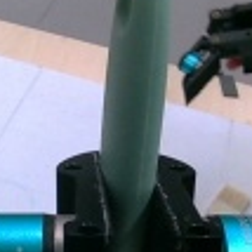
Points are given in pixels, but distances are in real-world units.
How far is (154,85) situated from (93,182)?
23 millimetres

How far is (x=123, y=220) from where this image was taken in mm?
97

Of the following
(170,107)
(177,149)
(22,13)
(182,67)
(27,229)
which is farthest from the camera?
(22,13)

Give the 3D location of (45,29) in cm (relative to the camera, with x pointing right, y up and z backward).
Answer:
(-28.6, 33.6, -180.8)

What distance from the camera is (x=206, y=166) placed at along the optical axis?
23.17 inches

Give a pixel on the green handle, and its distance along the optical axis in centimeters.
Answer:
(128, 142), 9.3 centimeters

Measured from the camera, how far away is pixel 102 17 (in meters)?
1.907

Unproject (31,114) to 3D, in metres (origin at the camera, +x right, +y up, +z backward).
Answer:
(-0.113, 0.014, -0.602)

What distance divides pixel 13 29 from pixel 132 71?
0.690 meters

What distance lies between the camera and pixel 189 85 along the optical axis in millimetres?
388

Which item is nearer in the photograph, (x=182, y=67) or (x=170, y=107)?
(x=182, y=67)

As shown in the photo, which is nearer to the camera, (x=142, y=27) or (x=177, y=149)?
(x=142, y=27)

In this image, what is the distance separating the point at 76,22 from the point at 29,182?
141.1 centimetres

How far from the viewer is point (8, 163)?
54.3 centimetres

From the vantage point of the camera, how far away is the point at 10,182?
52.5 centimetres

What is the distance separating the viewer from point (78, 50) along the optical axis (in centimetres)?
72.5

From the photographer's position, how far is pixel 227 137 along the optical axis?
0.626 m

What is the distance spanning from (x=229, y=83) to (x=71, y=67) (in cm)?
21.8
